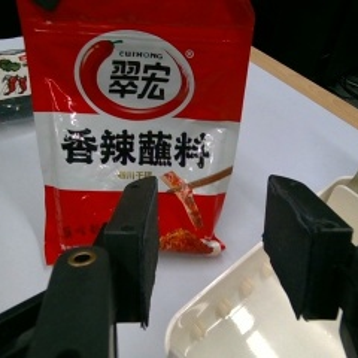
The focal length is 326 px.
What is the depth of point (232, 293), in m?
0.238
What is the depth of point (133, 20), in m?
0.197
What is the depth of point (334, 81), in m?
1.797
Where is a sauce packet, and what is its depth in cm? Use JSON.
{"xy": [134, 134], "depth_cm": 22.8}
